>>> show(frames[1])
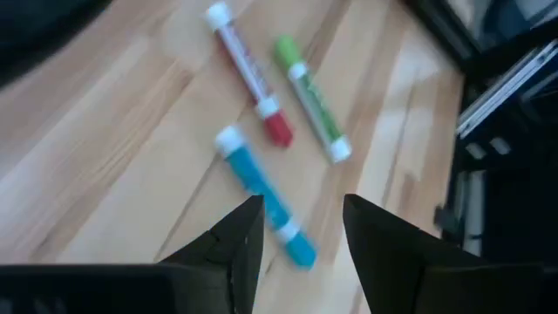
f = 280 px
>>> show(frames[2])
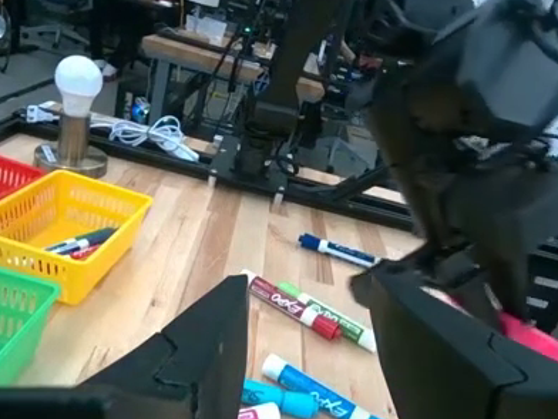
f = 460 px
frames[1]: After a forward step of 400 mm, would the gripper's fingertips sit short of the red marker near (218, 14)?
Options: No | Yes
No
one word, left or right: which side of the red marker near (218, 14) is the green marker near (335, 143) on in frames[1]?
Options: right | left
right
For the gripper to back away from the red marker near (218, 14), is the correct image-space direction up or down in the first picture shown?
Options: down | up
down
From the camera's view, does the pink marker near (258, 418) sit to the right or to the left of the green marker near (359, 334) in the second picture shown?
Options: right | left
left
